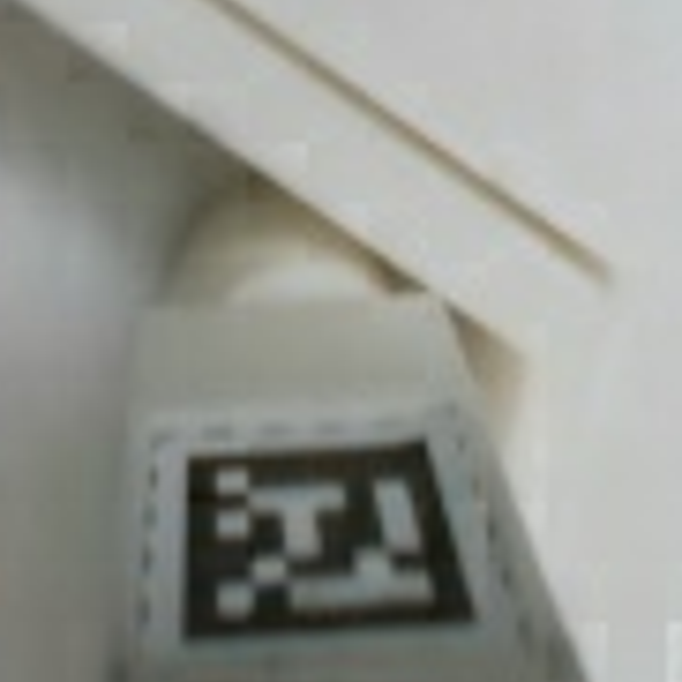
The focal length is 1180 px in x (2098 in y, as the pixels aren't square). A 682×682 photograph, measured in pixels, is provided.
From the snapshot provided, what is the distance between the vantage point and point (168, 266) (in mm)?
146

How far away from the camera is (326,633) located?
7.9 centimetres

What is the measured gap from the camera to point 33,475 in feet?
0.484

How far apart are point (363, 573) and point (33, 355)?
74 millimetres

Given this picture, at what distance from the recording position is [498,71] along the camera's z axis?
0.400 feet

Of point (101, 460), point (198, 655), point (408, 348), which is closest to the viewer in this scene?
point (198, 655)

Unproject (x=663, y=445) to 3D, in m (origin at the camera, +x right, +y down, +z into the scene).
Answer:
(0.035, 0.006, 0.131)

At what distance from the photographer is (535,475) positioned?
0.424 ft

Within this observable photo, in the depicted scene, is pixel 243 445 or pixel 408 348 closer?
pixel 243 445

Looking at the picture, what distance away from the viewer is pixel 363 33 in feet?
0.391

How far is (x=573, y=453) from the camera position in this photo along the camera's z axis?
129mm

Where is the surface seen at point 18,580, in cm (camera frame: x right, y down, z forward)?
(-4.1, 1.7, 14.9)

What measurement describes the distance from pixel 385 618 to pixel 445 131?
4.8 cm

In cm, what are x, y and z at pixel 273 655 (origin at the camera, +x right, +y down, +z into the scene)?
(-0.4, 1.2, 7.7)

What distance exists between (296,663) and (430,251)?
0.052 m

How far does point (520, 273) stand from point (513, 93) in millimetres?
11

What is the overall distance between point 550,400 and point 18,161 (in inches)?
2.56

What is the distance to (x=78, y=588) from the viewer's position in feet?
0.493

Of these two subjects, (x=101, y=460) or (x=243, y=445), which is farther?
(x=101, y=460)

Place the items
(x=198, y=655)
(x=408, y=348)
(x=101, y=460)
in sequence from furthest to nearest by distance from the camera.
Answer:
1. (x=101, y=460)
2. (x=408, y=348)
3. (x=198, y=655)

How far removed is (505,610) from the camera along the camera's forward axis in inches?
3.18
